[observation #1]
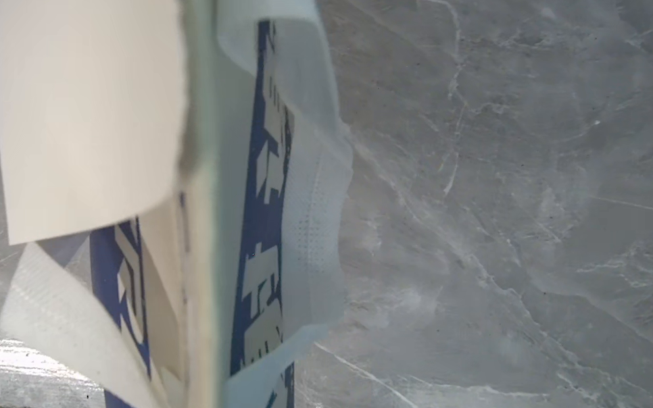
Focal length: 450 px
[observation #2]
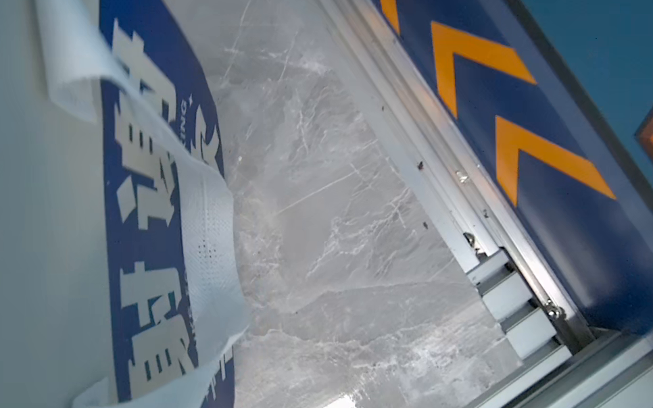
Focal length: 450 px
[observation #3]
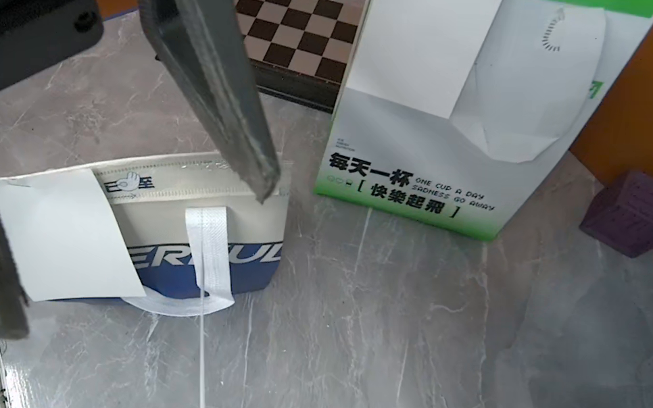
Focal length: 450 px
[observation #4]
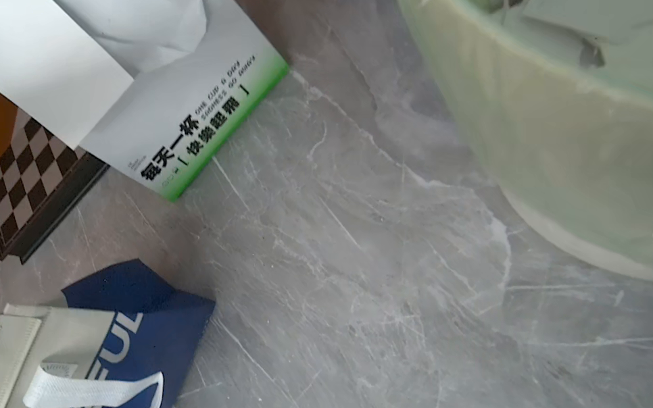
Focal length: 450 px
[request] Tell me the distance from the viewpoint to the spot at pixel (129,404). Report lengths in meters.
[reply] Its depth is about 0.341 m.
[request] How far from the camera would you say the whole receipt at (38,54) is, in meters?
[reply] Maybe 0.335 m.
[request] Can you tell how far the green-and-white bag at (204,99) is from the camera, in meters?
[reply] Close to 0.459 m.
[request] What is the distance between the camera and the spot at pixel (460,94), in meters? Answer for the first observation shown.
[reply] Maybe 0.347 m.
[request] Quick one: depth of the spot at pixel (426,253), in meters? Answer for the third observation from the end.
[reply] Its depth is about 0.364 m.
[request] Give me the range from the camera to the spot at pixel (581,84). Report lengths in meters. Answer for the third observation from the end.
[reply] That's 0.319 m.
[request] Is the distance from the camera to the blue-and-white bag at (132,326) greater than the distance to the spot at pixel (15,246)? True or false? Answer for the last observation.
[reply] False.
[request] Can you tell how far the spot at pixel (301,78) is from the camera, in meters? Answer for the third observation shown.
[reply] 0.599 m or so.
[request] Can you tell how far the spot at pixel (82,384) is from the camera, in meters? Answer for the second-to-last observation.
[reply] Roughly 0.404 m from the viewpoint.
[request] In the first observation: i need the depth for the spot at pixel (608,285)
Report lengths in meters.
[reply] Roughly 0.373 m.
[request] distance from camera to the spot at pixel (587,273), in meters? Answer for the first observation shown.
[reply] Depth: 0.369 m.
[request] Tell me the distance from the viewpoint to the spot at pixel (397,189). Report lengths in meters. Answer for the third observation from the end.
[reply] That's 0.364 m.
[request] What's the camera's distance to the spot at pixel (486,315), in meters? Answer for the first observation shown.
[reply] That's 0.353 m.
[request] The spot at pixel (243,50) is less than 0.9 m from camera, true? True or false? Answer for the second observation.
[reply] True.
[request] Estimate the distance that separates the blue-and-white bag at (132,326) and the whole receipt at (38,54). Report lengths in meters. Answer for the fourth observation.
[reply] I'd say 0.226 m.
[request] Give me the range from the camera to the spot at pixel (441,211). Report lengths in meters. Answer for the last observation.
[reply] 0.431 m from the camera.
